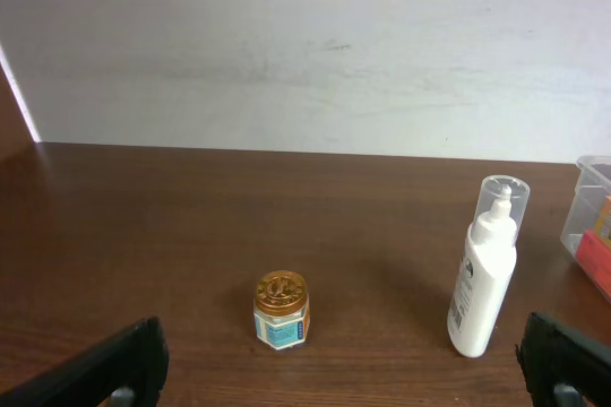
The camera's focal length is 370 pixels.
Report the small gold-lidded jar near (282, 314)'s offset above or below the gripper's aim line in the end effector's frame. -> 11.7 cm down
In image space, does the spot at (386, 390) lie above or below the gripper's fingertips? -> below
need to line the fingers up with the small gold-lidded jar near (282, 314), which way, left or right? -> left
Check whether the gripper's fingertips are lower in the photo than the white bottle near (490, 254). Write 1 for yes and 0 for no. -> 1
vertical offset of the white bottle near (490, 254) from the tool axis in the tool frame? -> 6.2 cm down
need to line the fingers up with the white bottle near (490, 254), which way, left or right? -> right
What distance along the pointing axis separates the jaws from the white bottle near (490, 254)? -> 13.0 cm
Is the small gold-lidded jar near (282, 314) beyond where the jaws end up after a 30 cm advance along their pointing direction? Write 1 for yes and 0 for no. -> 0
